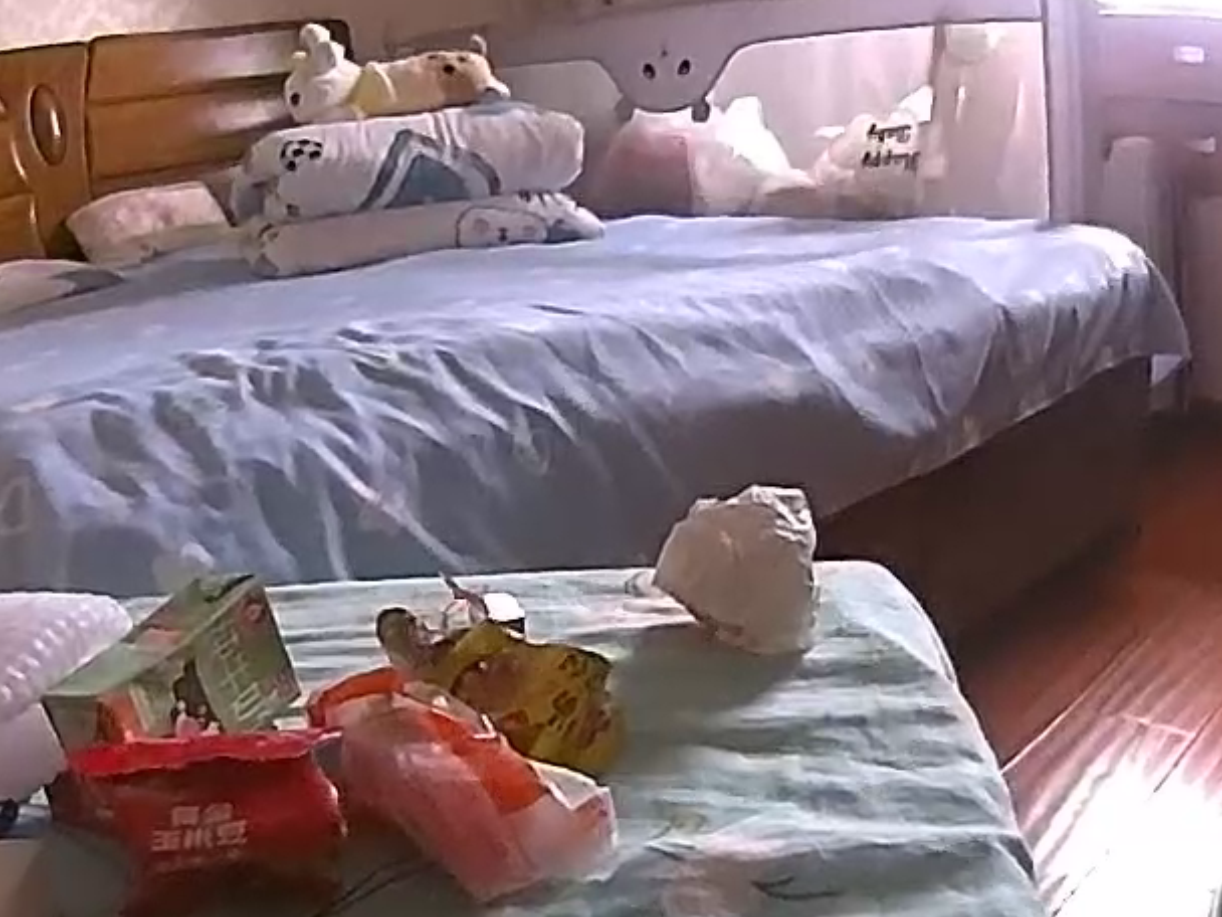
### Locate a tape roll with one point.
no tape roll in this image

